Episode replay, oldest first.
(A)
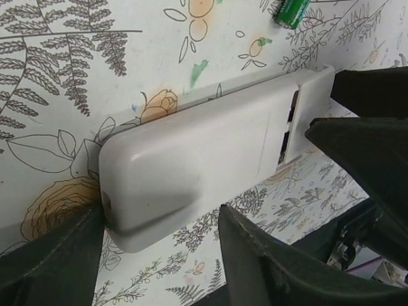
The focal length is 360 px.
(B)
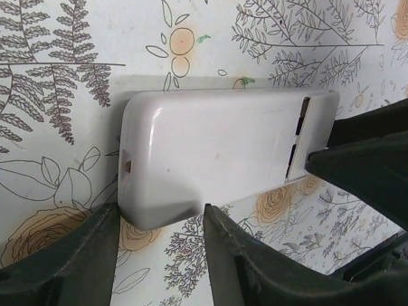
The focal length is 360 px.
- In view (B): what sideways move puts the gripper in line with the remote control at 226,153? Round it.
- right by 1 inch
